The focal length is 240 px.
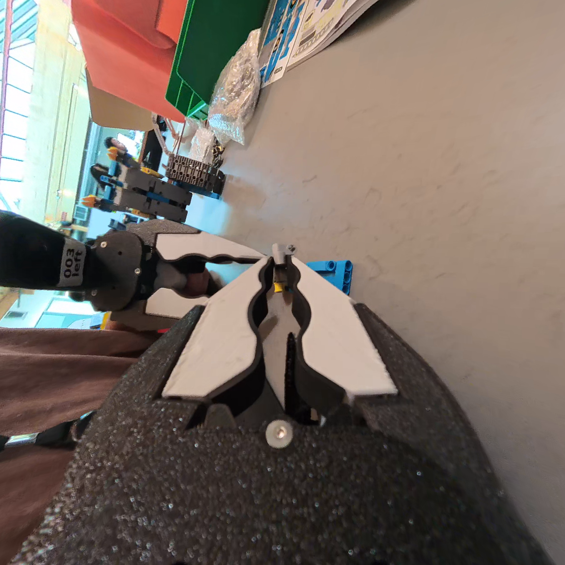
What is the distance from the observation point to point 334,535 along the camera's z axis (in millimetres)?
39

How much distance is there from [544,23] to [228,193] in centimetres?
34.4

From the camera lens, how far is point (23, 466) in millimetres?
173

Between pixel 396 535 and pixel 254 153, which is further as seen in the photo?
pixel 254 153

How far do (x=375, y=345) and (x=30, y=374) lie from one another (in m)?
0.317

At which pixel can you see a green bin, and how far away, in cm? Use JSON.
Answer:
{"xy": [208, 52], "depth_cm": 37.5}

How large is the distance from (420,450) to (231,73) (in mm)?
429

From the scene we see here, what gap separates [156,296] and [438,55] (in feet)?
0.830

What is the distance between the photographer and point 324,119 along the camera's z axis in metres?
0.211

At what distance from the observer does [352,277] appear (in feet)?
0.510

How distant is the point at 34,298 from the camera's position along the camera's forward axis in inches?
192.50

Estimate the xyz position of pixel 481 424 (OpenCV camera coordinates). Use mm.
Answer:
(77, 55, 92)

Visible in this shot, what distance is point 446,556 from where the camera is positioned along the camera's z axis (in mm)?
37

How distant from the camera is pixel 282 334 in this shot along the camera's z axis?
202 mm

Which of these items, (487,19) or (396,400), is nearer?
(396,400)

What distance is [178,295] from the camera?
0.666 feet

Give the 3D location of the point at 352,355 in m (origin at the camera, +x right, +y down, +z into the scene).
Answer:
(0.022, 0.023, 0.074)

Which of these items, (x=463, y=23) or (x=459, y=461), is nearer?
(x=459, y=461)
